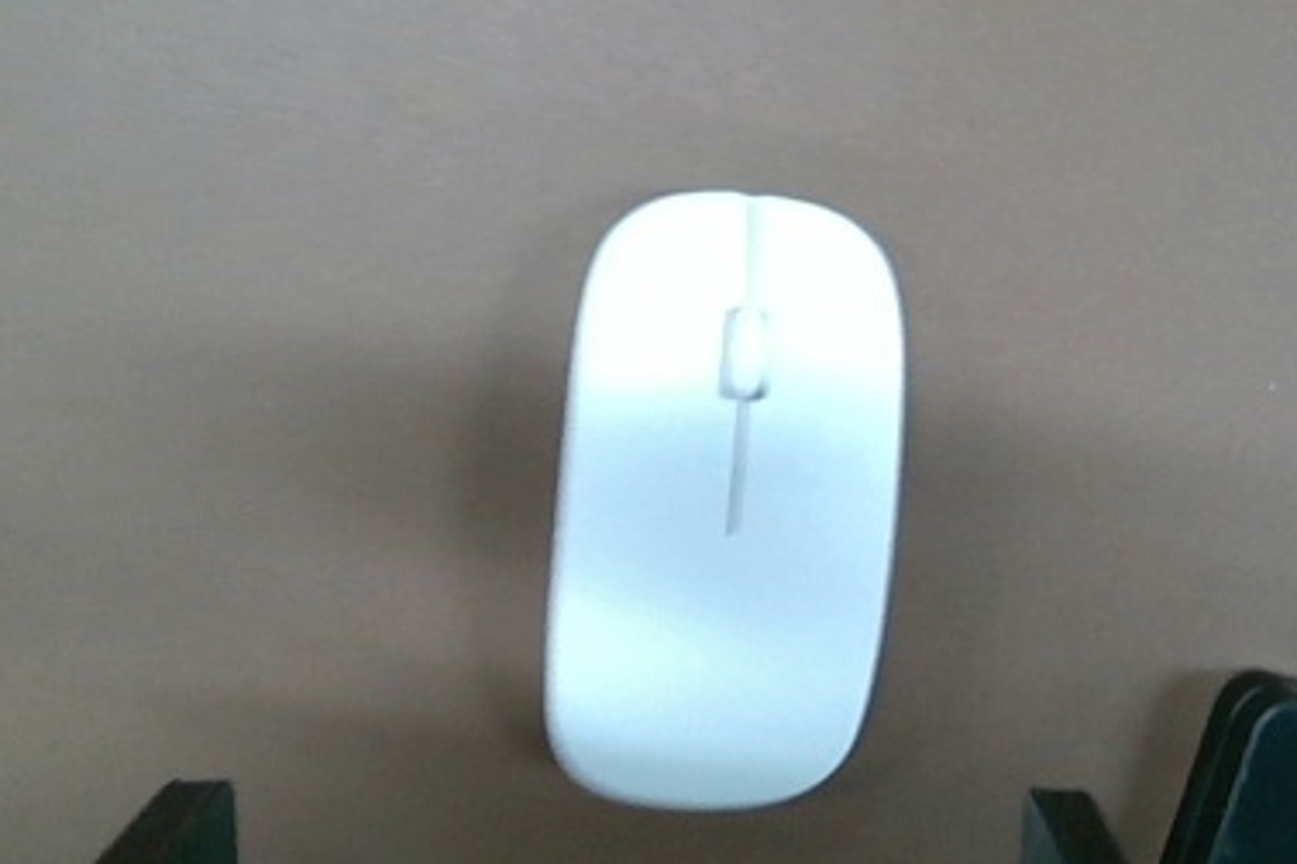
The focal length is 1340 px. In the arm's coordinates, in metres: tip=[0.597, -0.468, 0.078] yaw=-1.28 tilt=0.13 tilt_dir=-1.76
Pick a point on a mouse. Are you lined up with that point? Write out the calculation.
Mouse: at (731, 493)
Spot straight below the gripper: (611, 603)
Gap right in the image ≈ 0.022 m
Gap up in the image ≈ 0.020 m
Image right, in the arm's axes = (cos(yaw), sin(yaw)) = (cos(-1.28), sin(-1.28)) = (0.287, -0.958)
Image up, in the arm's axes = (-sin(yaw), cos(yaw)) = (0.958, 0.287)
Move = gap right × image right + gap up × image up = 0.022 × (0.287, -0.958) + 0.020 × (0.958, 0.287) = (0.025, -0.015) m
New position = tip + move = (0.597, -0.468) + (0.025, -0.015) = (0.622, -0.483) m
Distance to move = √(0.025² + (-0.015)²) = 0.029 m
Lined up (within 0.02 m)? 0.029 ≥ 0.02, so no
